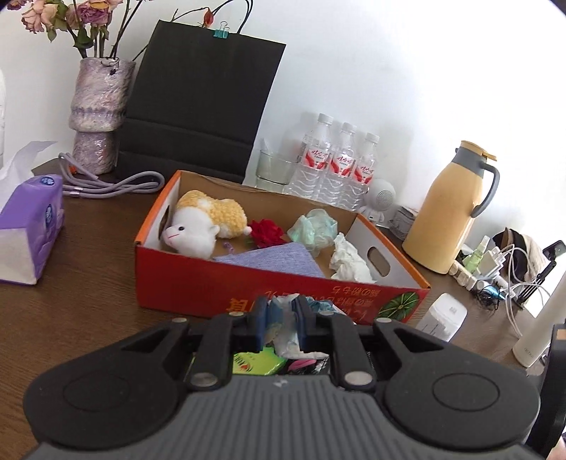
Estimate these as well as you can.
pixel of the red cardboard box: (198, 283)
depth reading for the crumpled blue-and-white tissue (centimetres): 13.2
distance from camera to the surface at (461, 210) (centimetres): 48.3
